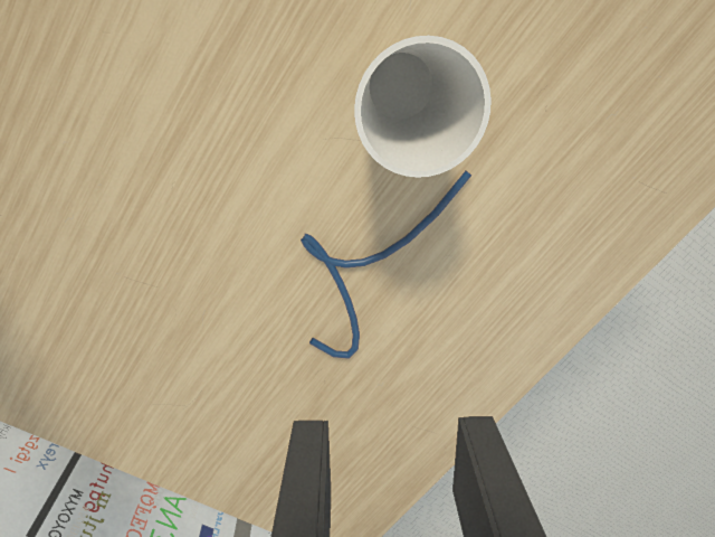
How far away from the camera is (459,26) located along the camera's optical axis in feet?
1.06

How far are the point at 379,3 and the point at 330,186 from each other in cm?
11.7

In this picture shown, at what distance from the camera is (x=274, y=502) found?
0.50 meters

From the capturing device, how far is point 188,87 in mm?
332

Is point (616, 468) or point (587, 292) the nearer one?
point (587, 292)

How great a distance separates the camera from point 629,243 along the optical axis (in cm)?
39.4

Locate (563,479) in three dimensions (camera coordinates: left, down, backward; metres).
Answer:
(-0.588, 0.601, -1.496)

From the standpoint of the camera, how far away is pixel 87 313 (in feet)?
1.31

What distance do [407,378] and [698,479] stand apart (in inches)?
60.17

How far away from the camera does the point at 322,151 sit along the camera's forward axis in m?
0.35

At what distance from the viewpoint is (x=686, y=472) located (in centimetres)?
150.7

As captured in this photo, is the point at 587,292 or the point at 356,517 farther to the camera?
the point at 356,517

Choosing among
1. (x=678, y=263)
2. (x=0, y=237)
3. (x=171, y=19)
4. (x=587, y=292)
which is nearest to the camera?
(x=171, y=19)

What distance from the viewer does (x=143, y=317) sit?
1.321ft

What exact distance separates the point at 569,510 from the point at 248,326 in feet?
4.94

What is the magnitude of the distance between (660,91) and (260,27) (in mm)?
262

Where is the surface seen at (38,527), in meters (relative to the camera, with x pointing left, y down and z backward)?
(0.300, 0.244, -0.494)
